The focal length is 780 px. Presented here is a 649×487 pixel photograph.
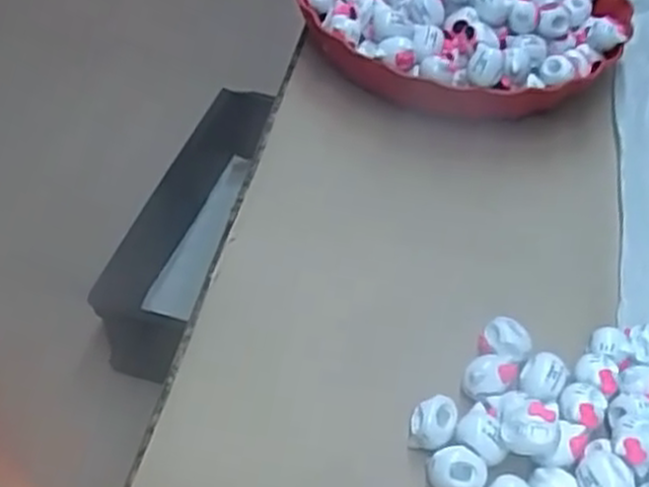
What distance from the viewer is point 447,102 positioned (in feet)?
1.63

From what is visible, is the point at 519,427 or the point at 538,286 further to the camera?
the point at 538,286

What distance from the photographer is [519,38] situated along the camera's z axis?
0.50 metres

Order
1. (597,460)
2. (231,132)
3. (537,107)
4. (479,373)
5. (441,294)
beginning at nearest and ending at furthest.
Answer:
(597,460) → (479,373) → (441,294) → (537,107) → (231,132)

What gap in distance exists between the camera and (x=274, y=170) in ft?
1.60

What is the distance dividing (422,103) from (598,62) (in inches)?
4.72

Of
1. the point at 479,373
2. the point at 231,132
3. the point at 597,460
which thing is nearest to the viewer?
the point at 597,460

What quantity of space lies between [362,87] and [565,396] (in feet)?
0.85

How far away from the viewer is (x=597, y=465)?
0.33 metres

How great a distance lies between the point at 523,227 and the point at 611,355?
0.12 m

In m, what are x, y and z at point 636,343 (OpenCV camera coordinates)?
(0.159, 0.051, 0.386)

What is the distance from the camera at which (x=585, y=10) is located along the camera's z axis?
544 mm

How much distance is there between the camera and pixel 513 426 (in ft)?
1.12

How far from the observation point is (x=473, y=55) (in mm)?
474

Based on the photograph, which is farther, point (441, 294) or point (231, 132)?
point (231, 132)

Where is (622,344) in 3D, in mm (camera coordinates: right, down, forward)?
(151, 51, 384)

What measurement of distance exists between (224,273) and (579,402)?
0.19 meters

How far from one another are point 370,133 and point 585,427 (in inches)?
9.68

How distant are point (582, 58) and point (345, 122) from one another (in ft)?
0.54

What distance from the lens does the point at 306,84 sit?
54.5 centimetres

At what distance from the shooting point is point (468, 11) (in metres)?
0.49

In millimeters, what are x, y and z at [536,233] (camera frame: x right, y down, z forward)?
(130, -6, 471)
